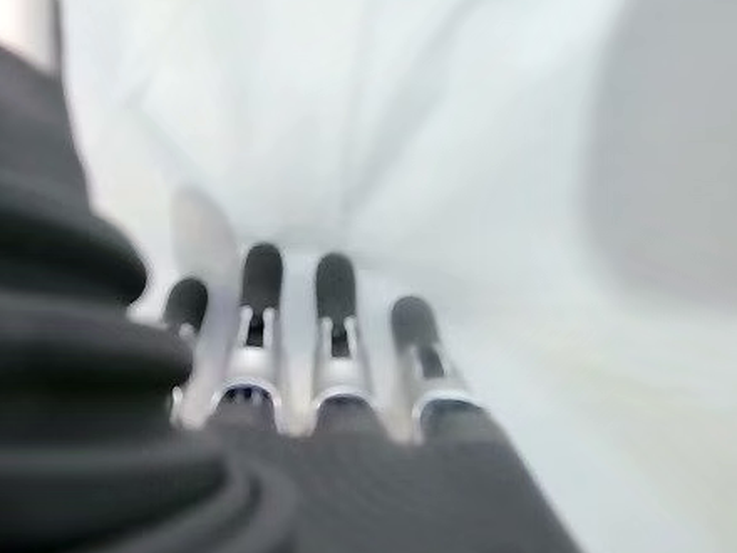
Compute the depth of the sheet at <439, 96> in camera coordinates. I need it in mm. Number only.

134

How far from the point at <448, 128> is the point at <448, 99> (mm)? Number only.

7

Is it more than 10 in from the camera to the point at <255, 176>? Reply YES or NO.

NO

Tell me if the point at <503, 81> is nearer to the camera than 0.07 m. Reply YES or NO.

NO

